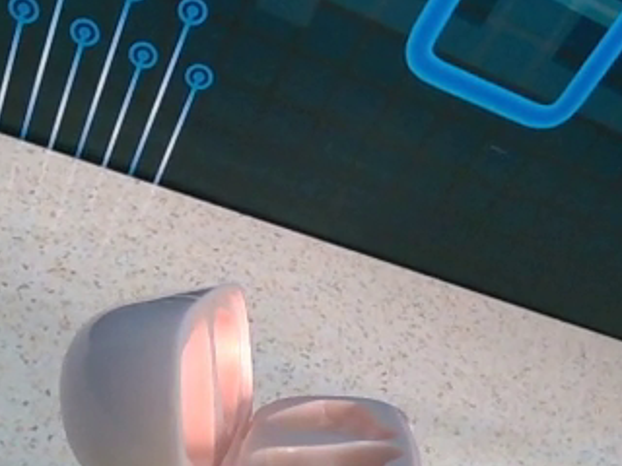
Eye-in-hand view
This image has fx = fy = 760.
Compute the depth of the hinged lid near (x=160, y=397) in camera coordinates. Report lengths in mm. Use a full sentence.

The camera sees the hinged lid near (x=160, y=397) at a depth of 73 millimetres.

Camera distance of the spot at (x=378, y=309)? Report lengths in mm. Use a full sentence.

The estimated depth of the spot at (x=378, y=309) from the camera is 532 millimetres.

Does the spot at (x=181, y=272) appear closer to the camera than the spot at (x=207, y=296) in this picture? Return a boolean.

False

